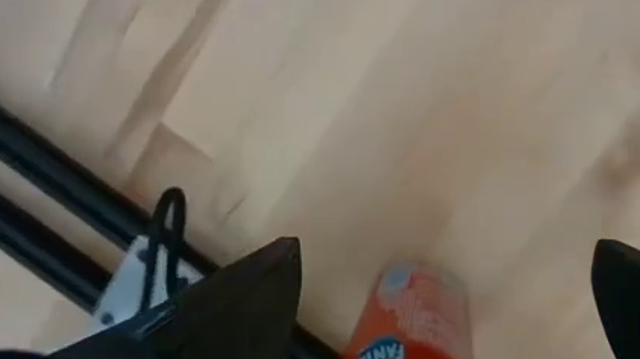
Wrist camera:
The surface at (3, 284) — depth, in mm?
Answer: about 391 mm
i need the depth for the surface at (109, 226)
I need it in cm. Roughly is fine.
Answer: about 34 cm
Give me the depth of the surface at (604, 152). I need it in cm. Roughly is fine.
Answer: about 27 cm
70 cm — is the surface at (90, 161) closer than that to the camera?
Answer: yes
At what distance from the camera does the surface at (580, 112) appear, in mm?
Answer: about 273 mm
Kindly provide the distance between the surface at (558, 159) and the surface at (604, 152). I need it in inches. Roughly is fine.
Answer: about 1 in
